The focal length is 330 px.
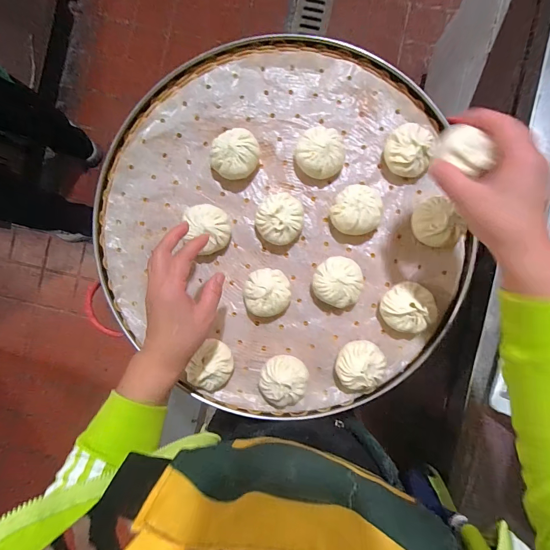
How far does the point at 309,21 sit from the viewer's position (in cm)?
123.3

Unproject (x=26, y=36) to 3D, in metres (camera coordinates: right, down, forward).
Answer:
(-0.794, -0.761, 1.047)

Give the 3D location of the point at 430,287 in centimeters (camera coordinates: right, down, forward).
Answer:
(22.1, 1.7, 46.5)

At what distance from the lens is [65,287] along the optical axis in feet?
4.440

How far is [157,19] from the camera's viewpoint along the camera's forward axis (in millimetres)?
1185

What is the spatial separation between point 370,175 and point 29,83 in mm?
1229

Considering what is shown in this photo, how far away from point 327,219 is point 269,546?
1.231 feet

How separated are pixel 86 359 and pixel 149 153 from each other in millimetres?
1304

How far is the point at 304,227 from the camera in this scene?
473 millimetres

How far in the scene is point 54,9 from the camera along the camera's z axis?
3.683 ft

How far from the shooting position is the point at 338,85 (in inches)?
18.24

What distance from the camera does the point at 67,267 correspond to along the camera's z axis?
1.344 m

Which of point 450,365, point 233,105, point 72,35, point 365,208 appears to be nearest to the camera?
point 365,208

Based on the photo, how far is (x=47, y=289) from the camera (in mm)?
1323

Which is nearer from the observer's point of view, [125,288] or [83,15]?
[125,288]

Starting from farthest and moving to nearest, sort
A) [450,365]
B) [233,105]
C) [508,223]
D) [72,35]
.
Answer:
[72,35], [450,365], [233,105], [508,223]

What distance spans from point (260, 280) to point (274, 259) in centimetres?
5.1

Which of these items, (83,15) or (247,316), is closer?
(247,316)

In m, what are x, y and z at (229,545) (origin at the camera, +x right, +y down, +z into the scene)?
(-0.029, 0.173, 0.209)

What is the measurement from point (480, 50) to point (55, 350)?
1.767 meters

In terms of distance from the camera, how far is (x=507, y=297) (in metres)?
0.301

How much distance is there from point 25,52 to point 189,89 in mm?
1005

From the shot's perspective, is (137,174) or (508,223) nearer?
(508,223)
